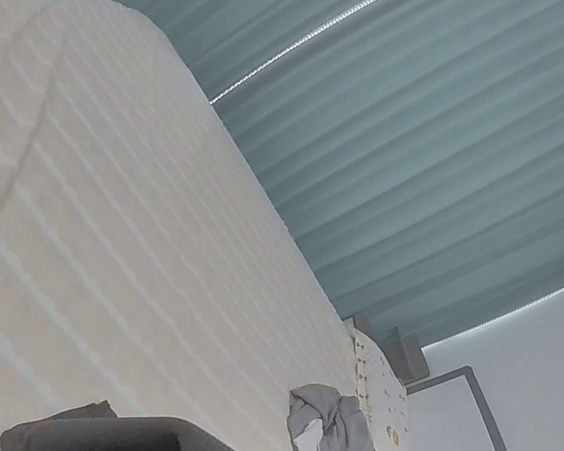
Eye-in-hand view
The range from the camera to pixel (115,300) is 17.5in.
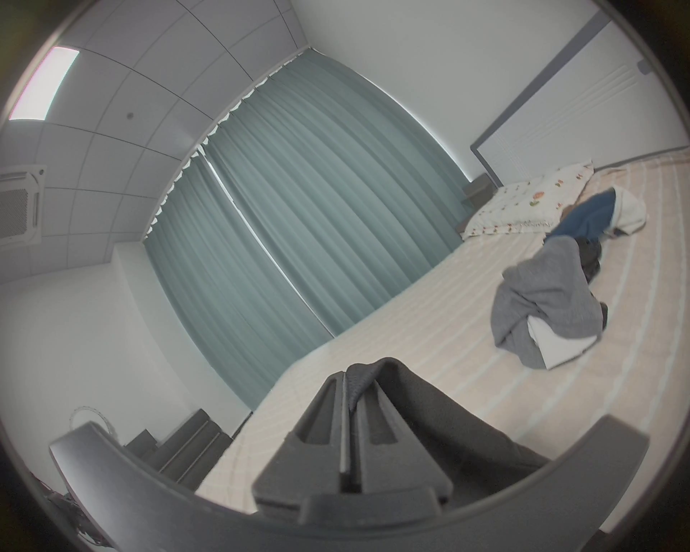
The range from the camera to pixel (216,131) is 58.1in.
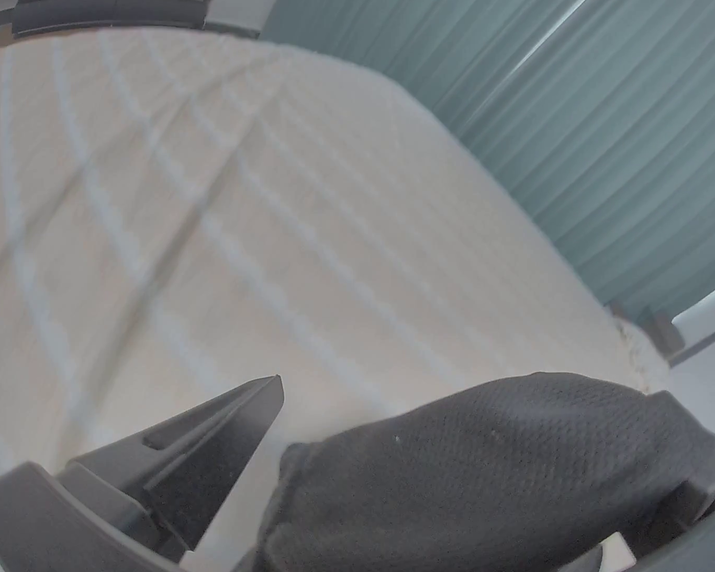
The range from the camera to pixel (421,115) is 33.7in.
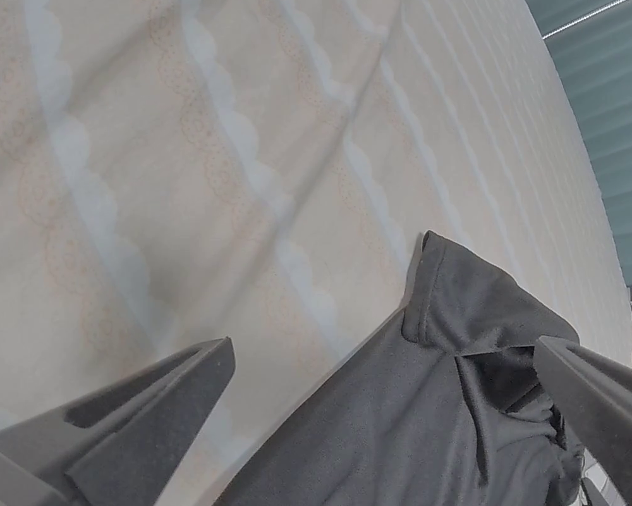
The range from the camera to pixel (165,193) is 5.5in.
